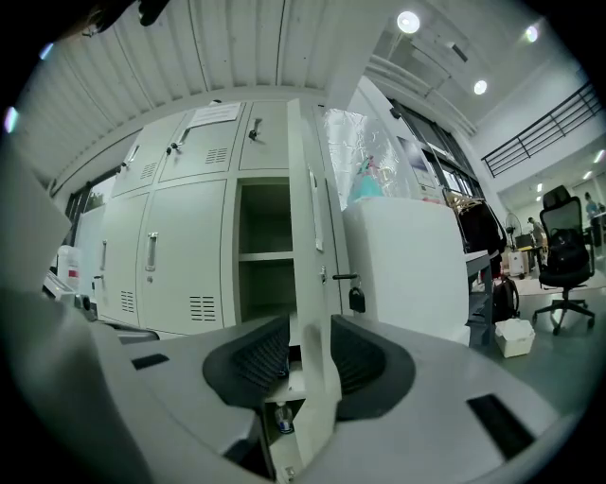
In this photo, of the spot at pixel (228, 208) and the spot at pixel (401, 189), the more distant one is the spot at pixel (401, 189).
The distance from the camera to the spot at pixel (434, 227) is 387 millimetres.
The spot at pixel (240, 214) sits 381 millimetres from the camera.
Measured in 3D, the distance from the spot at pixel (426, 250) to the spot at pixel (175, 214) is 752 millimetres.
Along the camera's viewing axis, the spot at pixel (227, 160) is 384 millimetres out.
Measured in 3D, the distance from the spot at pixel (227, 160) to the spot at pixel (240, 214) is 192 millimetres.
